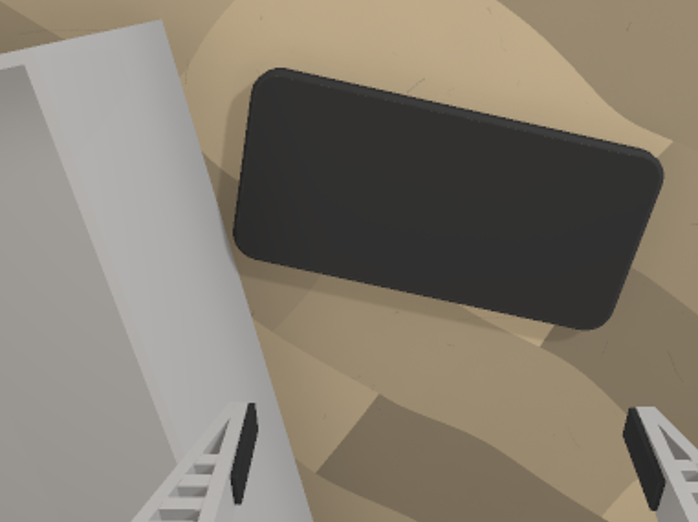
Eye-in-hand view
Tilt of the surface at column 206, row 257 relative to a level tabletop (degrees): 90°
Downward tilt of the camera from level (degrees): 67°
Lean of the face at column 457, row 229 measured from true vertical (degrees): 90°
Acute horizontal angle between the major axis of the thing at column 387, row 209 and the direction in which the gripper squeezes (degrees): 12°
